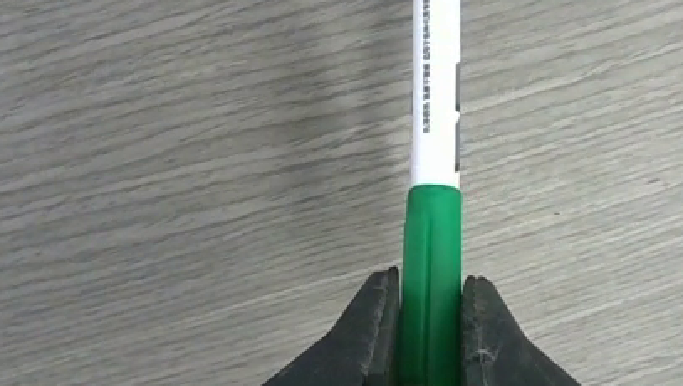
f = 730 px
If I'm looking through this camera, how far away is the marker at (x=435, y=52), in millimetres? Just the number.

155

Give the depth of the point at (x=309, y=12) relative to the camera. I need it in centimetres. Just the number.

19

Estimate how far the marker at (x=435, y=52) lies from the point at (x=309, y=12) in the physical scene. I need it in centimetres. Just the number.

4

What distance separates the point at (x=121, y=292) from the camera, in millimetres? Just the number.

201

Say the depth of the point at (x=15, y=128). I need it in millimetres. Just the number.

193

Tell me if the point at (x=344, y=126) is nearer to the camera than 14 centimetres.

no

